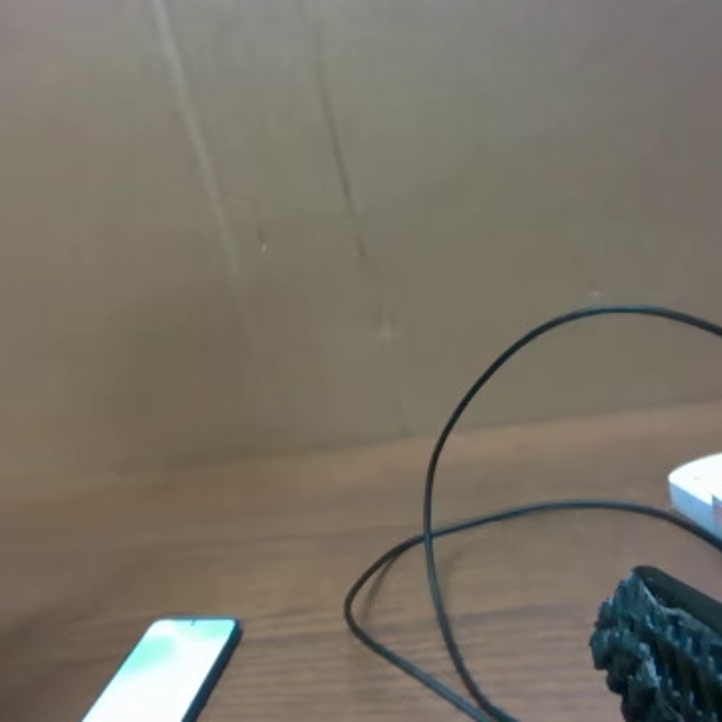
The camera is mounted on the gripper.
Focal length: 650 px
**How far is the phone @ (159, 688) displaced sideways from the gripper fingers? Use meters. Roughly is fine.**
left by 0.09 m

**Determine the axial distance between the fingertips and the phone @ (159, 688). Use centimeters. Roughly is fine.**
about 21 cm

